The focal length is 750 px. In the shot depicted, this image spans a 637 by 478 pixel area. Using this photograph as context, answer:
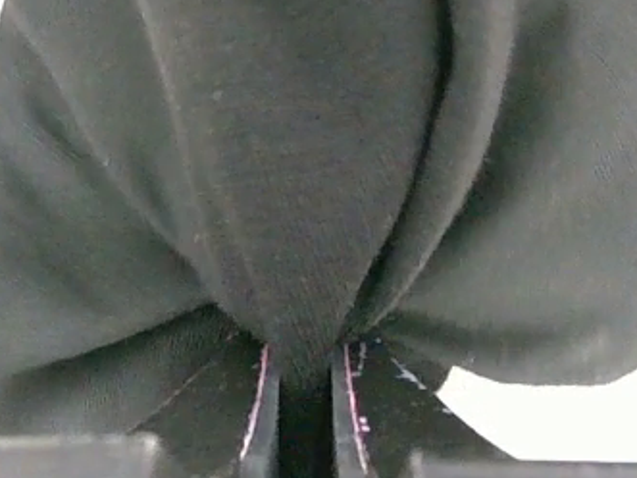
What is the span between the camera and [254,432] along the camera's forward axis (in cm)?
8.1

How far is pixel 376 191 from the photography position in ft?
0.397

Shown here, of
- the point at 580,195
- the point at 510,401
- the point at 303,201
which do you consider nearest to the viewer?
the point at 303,201

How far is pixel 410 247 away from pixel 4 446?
9.7 cm

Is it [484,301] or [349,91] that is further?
[484,301]

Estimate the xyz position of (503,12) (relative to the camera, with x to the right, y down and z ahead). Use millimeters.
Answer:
(31, -38, 125)

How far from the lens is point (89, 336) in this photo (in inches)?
5.77

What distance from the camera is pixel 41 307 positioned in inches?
5.73

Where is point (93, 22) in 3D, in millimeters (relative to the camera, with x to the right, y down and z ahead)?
(-39, -38, 130)

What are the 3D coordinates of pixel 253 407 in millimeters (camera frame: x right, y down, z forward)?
(-8, 20, 89)

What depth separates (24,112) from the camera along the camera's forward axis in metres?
0.138

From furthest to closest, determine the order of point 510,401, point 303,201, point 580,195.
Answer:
1. point 510,401
2. point 580,195
3. point 303,201

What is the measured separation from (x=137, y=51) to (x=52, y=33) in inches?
0.63

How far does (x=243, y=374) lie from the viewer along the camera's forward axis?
100mm

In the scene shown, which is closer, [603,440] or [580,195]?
[580,195]

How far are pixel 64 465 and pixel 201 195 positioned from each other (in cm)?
9.2

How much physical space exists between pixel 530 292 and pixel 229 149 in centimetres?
6.6

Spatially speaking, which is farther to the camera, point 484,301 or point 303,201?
point 484,301

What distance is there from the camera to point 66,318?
0.146 m

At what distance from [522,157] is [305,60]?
44mm

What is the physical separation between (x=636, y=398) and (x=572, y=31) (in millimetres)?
95

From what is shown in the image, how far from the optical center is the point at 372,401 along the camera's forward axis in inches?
3.56

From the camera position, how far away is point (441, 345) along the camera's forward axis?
15.0 centimetres
